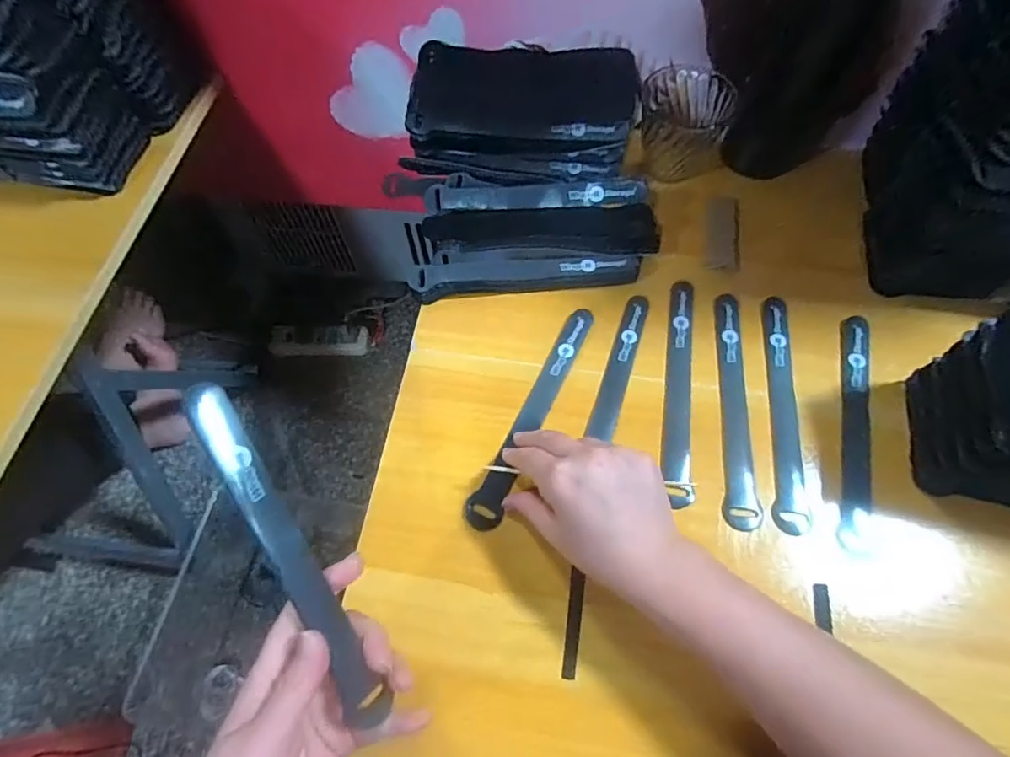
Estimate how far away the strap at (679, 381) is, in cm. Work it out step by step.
Opposite edges: (676, 282), (677, 508)
Actual size ~ 18.6 cm
Size in pixels = sqrt((677 - 676)**2 + (508 - 282)**2) = 226 px
Focal length ~ 510 px
Distance from the camera = focal length * actual size / size in pixels = 510 * 18.6 / 226 = 42.0 cm
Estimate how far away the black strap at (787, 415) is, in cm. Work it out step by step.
Opposite edges: (767, 299), (793, 535)
Actual size ~ 18.5 cm
Size in pixels = sqrt((793 - 767)**2 + (535 - 299)**2) = 237 px
Distance from the camera = focal length * actual size / size in pixels = 510 * 18.5 / 237 = 39.8 cm
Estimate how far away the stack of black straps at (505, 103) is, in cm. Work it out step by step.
Opposite edges: (406, 108), (636, 117)
Actual size ~ 23.0 cm
Size in pixels = sqrt((636 - 406)**2 + (117 - 108)**2) = 230 px
Distance from the camera = focal length * actual size / size in pixels = 510 * 23.0 / 230 = 51.0 cm
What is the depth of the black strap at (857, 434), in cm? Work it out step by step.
Opposite edges: (858, 316), (854, 551)
Actual size ~ 17.7 cm
Size in pixels = sqrt((858 - 854)**2 + (551 - 316)**2) = 235 px
Distance from the camera = focal length * actual size / size in pixels = 510 * 17.7 / 235 = 38.4 cm
